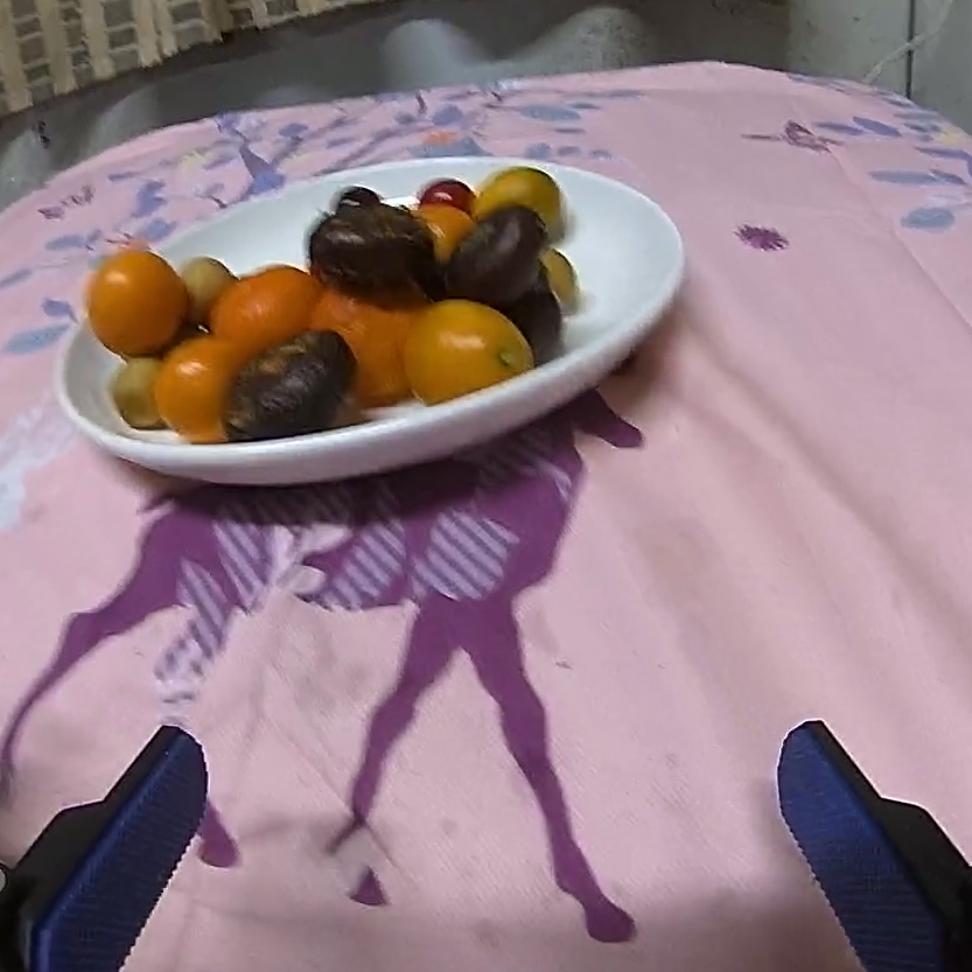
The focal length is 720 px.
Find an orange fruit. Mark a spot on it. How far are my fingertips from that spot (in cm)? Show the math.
Where the fingertips would meet: pixel (500, 728), depth: about 12.9 cm
Orange fruit: pixel (461, 348), depth: about 20.1 cm
Forward = object depth - fingertip depth = 20.1 - 12.9 = 7.2 cm
Right of the fingertips: about -1.1 cm
Down from the fingertips: about -8.8 cm
Distance = sqrt(forward^2 + right^2 + down^2) = sqrt(7.2^2 + (-1.1)^2 + (-8.8)^2) = 11.4 cm
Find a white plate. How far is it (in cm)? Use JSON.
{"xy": [622, 243], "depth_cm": 28.7}
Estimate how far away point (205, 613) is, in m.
0.191
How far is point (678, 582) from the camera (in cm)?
17.9
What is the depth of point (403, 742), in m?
0.159
